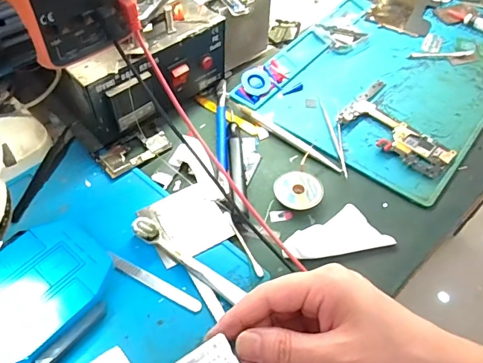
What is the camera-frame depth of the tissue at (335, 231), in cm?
39.1
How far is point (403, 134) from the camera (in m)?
0.46
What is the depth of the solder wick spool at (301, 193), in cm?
41.2
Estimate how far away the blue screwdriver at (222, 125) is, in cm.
46.3
